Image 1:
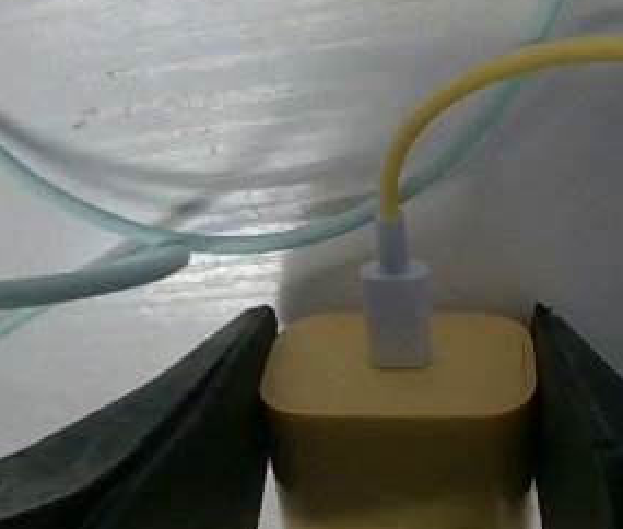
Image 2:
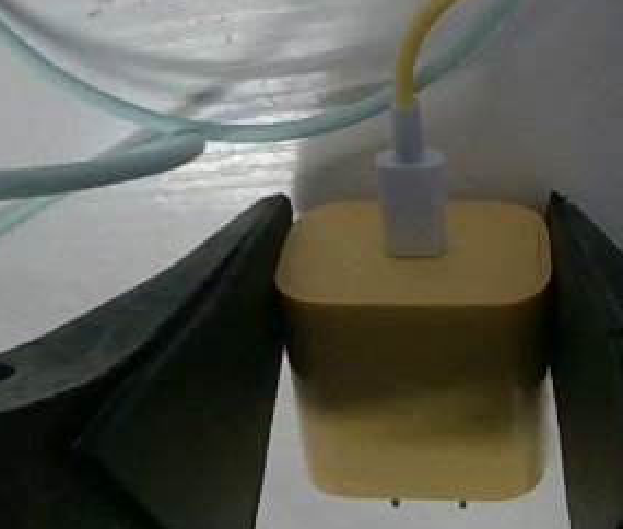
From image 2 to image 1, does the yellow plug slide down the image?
yes
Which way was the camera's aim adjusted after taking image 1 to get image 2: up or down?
down
